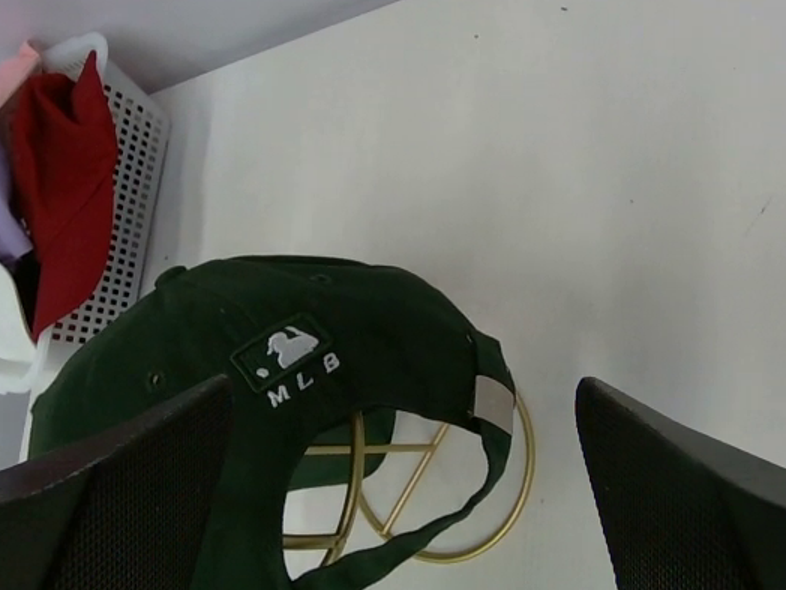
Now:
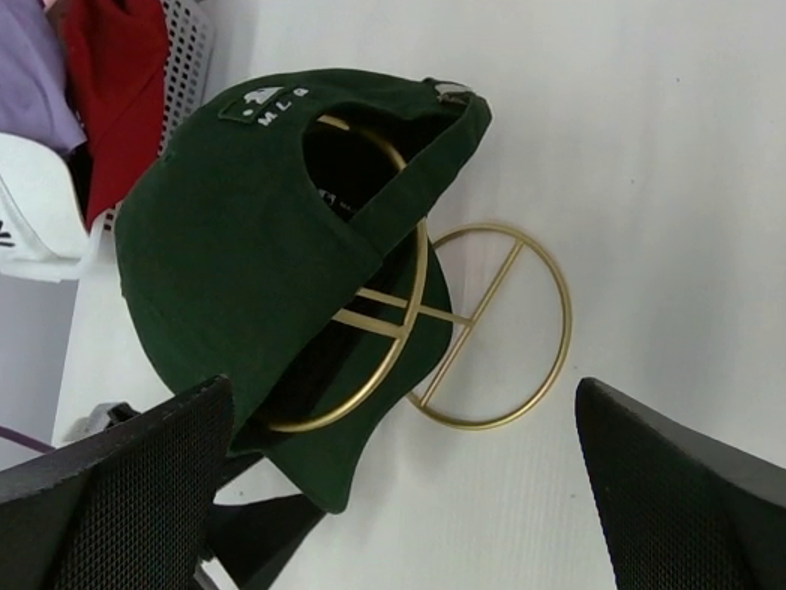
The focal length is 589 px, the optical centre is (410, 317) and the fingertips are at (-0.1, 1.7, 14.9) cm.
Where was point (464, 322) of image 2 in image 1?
[424, 448]
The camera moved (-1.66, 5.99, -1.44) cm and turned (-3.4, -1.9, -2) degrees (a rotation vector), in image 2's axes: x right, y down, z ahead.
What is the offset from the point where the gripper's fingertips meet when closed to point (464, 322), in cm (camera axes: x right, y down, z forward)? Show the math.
Same point in image 1: (424, 448)
Lens distortion: small
With the camera's turn undone = (424, 448) rotated by (3.4, 1.9, 2) degrees = (439, 413)
Shift in y = 413 − 322 = 91 px
Pixels from centre = 413 − 317 = 96 px
Depth = (focal length × move down − pixels from centre × move ahead) / shift = (589 × 5.99 − 96 × (-1.44)) / 91 = (3528.11 − (-138.24)) / 91 = 3666.35 / 91 = 40.3 cm
Right of the camera = (x − centre x) × depth / focal length = (464 − 410) × 40.3 / 589 = 3.7 cm
Down from the camera = (y − centre y) × depth / focal length = (322 − 317) × 40.3 / 589 = 0.3 cm
Offset = (right, down, depth) − fingertips = (3.7, 0.3, 40.3) − (-0.1, 1.7, 14.9) = (3.8, -1.4, 25.4) cm
Would closing now pinch that exact spot? no
